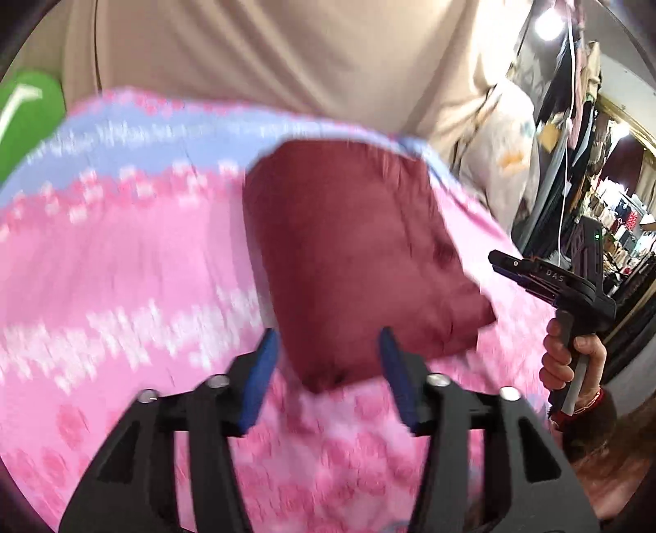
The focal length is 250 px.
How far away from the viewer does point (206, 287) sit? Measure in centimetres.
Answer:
Point (206, 287) sits about 23.2 centimetres away.
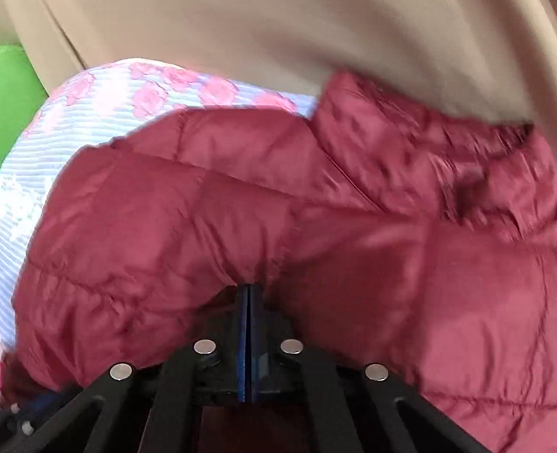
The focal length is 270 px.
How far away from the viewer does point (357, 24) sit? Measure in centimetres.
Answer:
Point (357, 24) sits about 16.8 centimetres away.
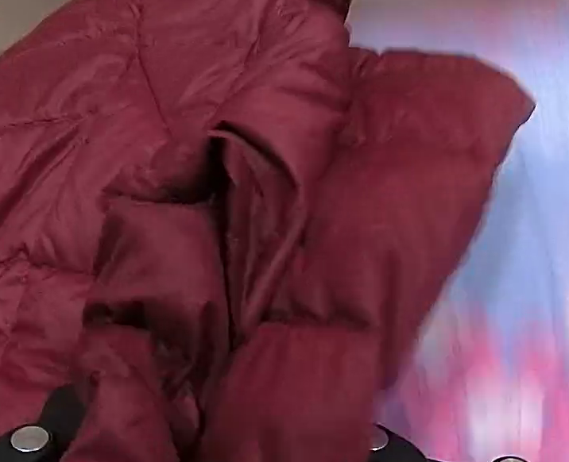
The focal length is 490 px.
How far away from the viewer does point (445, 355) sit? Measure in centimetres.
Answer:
Point (445, 355) sits about 24.2 centimetres away.
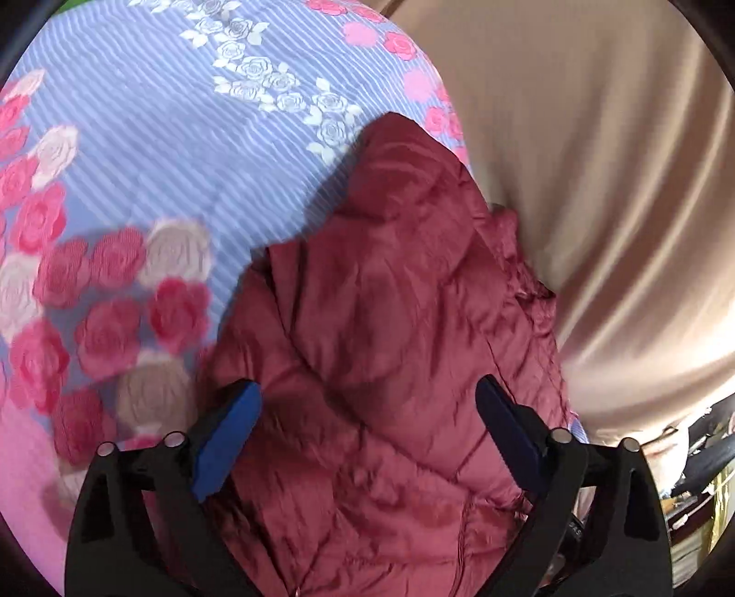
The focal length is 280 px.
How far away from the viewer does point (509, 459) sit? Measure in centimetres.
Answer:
Point (509, 459) sits about 7.6 centimetres away.
